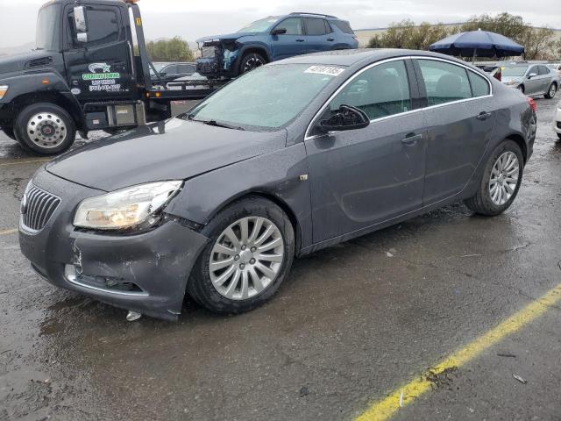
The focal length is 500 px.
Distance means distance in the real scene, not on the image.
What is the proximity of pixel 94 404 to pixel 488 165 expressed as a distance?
12.9 ft

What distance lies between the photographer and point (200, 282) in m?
2.98

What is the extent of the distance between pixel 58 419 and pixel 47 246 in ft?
3.28

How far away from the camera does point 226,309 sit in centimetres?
314

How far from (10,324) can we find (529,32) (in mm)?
44295

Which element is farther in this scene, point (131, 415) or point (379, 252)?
point (379, 252)

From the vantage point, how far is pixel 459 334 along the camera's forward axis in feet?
9.85

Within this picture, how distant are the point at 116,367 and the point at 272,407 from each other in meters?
0.91

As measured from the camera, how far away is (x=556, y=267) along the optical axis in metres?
3.94

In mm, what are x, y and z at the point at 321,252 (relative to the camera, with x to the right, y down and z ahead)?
(347, 355, 4238)

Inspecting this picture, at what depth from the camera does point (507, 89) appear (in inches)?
198

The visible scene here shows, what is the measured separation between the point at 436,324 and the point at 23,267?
313 centimetres

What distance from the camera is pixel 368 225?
3.88m

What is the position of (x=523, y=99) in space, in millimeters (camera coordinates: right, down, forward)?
(2498, -1139, 5105)

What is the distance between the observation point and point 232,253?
3092 mm

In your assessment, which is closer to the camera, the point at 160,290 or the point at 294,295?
the point at 160,290

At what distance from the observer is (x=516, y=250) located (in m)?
4.30

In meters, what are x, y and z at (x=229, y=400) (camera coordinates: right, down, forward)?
(-0.25, 0.93, 2.45)

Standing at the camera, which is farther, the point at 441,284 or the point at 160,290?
the point at 441,284

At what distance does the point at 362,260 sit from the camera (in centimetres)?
407

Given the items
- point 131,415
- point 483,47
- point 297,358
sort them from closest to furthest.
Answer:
point 131,415 < point 297,358 < point 483,47

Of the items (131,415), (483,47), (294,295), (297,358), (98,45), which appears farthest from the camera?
(483,47)

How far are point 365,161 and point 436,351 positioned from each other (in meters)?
1.46
